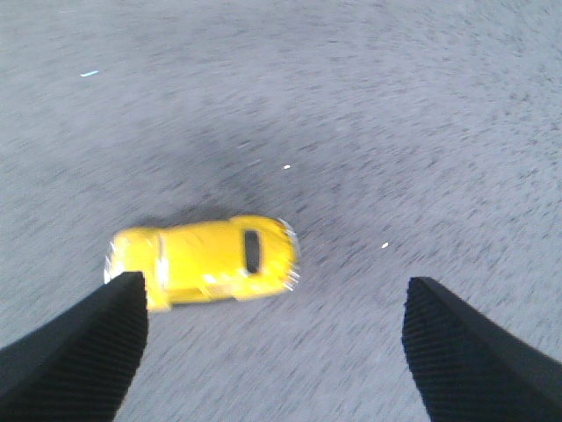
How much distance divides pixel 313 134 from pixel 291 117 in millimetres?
19

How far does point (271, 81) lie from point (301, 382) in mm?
191

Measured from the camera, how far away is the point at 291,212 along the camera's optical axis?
271mm

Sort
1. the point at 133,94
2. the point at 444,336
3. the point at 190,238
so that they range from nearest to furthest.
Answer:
1. the point at 444,336
2. the point at 190,238
3. the point at 133,94

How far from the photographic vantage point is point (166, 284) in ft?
0.701

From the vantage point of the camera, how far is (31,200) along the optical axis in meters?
0.289

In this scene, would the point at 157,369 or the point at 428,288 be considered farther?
the point at 157,369

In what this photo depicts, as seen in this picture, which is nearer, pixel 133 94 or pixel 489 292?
pixel 489 292

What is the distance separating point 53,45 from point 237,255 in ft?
0.743

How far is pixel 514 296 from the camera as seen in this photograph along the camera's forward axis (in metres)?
0.248

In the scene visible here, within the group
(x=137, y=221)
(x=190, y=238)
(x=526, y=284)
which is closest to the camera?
(x=190, y=238)

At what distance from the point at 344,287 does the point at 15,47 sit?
0.962ft

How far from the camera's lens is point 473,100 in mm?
278

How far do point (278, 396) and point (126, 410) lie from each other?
0.089 m

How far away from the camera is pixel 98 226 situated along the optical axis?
0.281 m

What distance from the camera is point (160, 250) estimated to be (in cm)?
21.9

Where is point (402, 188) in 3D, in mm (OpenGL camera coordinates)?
(77, 8, -268)

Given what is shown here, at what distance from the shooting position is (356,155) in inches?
10.88

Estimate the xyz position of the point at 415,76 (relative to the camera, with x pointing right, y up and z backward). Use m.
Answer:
(0.090, 0.082, -0.286)

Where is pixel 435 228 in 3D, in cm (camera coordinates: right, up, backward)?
(9.4, -1.6, -26.1)

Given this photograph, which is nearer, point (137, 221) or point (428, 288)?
point (428, 288)

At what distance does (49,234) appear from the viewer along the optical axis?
0.926 ft

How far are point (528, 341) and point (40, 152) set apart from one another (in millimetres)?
325
